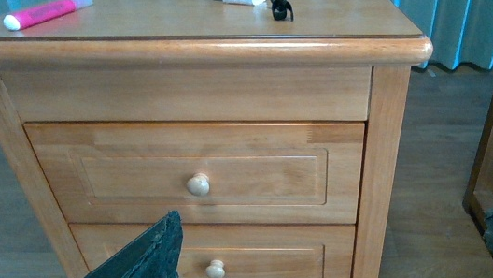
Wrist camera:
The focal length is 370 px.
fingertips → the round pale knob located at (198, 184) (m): 0.337
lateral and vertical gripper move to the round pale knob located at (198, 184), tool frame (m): 0.120 left; 0.183 down
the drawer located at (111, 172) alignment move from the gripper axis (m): 0.225 left; 0.181 down
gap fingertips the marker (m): 0.421
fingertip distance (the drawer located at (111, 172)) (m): 0.399
